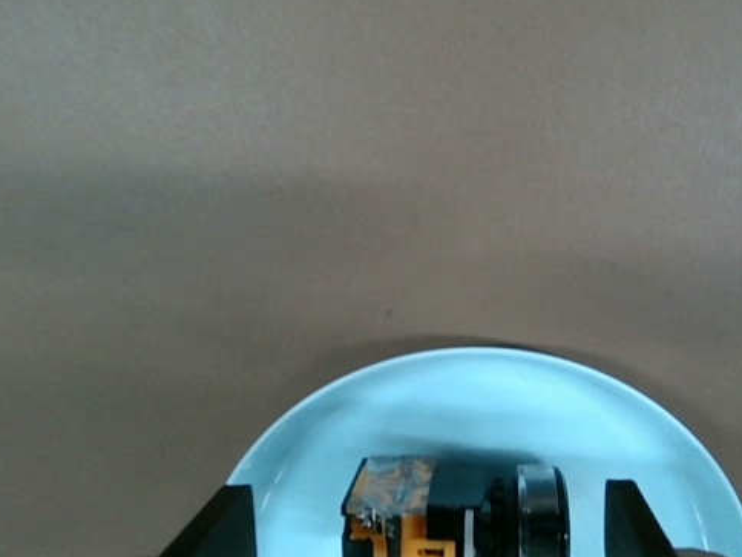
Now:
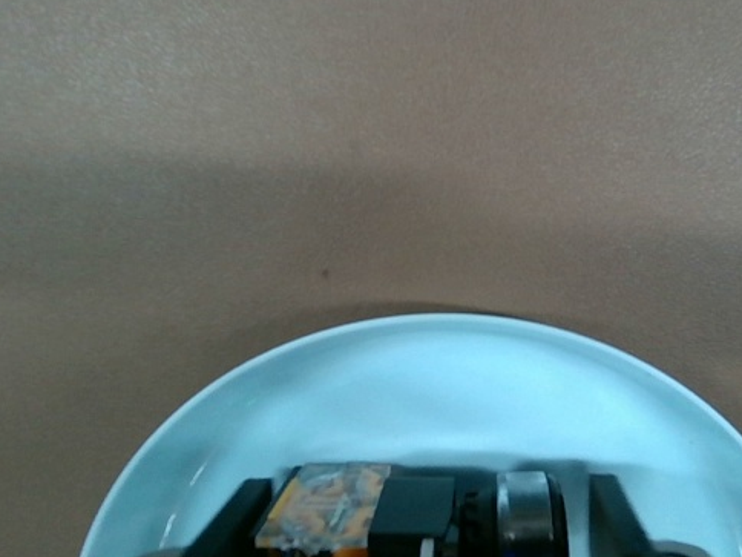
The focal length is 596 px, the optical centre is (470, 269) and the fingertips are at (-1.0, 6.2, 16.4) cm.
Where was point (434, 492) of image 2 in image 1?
[471, 478]
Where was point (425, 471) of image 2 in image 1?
[460, 462]
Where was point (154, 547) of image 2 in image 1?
[255, 515]
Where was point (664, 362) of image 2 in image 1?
[644, 383]
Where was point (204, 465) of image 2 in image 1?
[290, 460]
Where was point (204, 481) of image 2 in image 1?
[291, 470]
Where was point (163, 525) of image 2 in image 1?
[261, 501]
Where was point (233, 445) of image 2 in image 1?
[313, 445]
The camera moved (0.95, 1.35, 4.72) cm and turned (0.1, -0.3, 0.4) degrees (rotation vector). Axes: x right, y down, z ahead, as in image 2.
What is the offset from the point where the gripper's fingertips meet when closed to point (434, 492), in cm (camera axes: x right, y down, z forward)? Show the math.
In image 1: (471, 478)
Lens distortion: small
With the camera's turn undone = (471, 478) rotated by (-0.1, 0.3, -0.4) degrees = (476, 479)
Shift in x = 476 - 434 = 42 px
Pixels from centre = 476 - 470 = 6 px
Depth = (focal length × move right - pixels from centre × move ahead) / shift = (596 × 0.95 - 6 × 4.72) / 42 = (566.2 - 28.32) / 42 = 537.88 / 42 = 12.8 cm
Right of the camera = (x - centre x) × depth / focal length = (434 - 470) × 12.8 / 596 = -0.8 cm
Down from the camera = (y - centre y) × depth / focal length = (492 - 269) × 12.8 / 596 = 4.8 cm
Offset = (right, down, depth) - fingertips = (-0.8, 4.8, 12.8) - (-1.0, 6.2, 16.4) = (0.2, -1.4, -3.6) cm
Would closing now pinch that exact spot? maybe
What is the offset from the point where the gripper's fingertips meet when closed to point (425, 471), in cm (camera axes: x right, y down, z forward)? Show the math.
In image 1: (460, 462)
Lens distortion: small
With the camera's turn undone = (460, 462) rotated by (-0.1, 0.3, -0.4) degrees = (464, 463)
Shift in x = 464 - 425 = 39 px
Pixels from centre = 464 - 470 = -6 px
Depth = (focal length × move right - pixels from centre × move ahead) / shift = (596 × 0.95 - (-6) × 4.72) / 39 = (566.2 - (-28.32)) / 39 = 594.52 / 39 = 15.2 cm
Right of the camera = (x - centre x) × depth / focal length = (425 - 470) × 15.2 / 596 = -1.1 cm
Down from the camera = (y - centre y) × depth / focal length = (471 - 269) × 15.2 / 596 = 5.2 cm
Offset = (right, down, depth) - fingertips = (-1.1, 5.2, 15.2) - (-1.0, 6.2, 16.4) = (-0.1, -1.0, -1.2) cm
Would closing now pinch that exact spot? maybe
